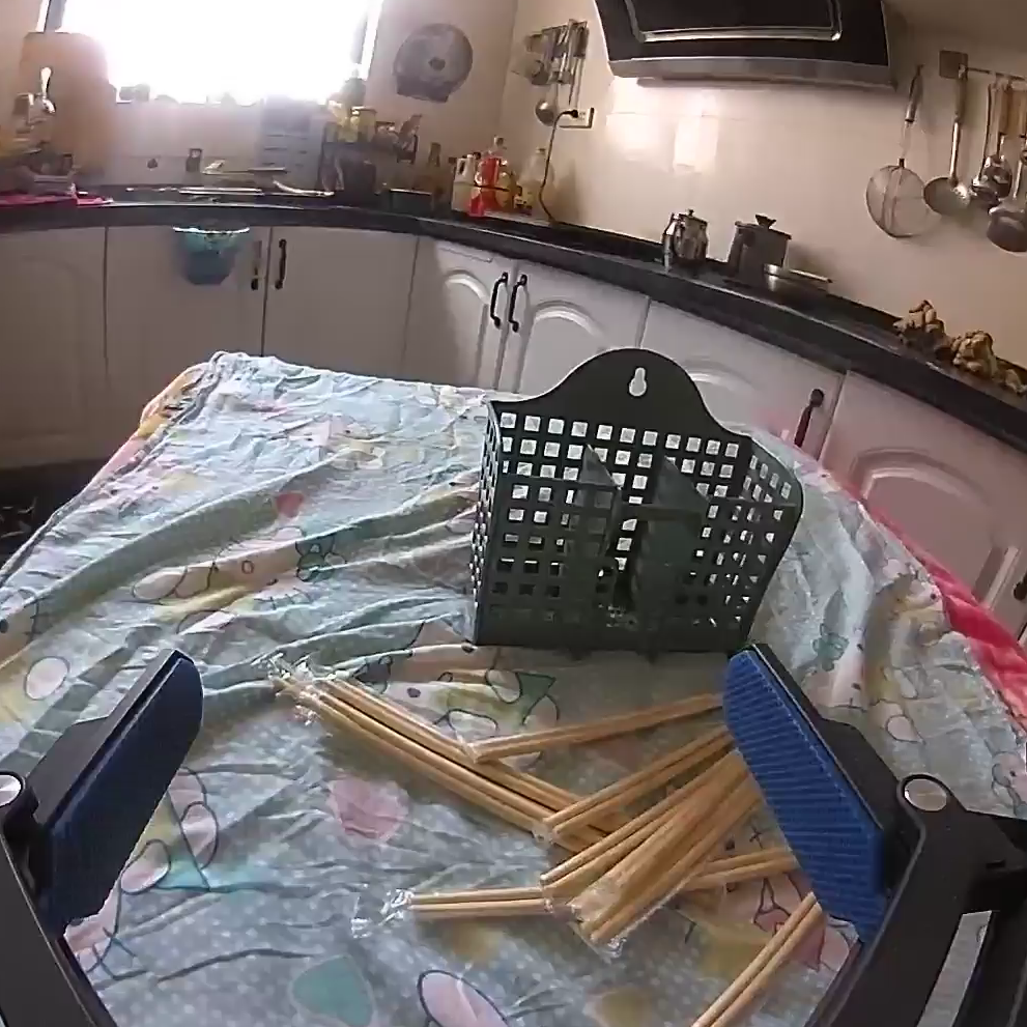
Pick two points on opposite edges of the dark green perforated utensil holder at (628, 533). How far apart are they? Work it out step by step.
Actual span ≈ 17.5 cm
Opposite edges: (630, 650), (642, 350)
Apparent span = √((642 - 630)² + (650 - 350)²) = 300 px
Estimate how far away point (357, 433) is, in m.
0.592
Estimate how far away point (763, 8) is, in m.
1.042
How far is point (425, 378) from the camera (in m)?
1.710
